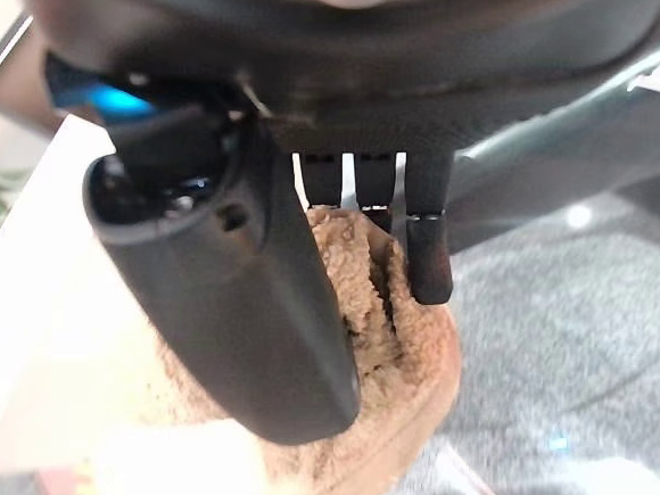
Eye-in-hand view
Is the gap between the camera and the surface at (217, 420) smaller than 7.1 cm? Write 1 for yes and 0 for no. 0
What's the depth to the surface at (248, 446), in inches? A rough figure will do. ~5 in
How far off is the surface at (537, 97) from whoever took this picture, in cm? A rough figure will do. ~5 cm
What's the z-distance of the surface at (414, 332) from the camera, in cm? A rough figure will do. ~12 cm
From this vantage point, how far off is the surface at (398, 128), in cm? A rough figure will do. ~6 cm
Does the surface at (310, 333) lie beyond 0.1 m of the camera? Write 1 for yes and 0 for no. 0
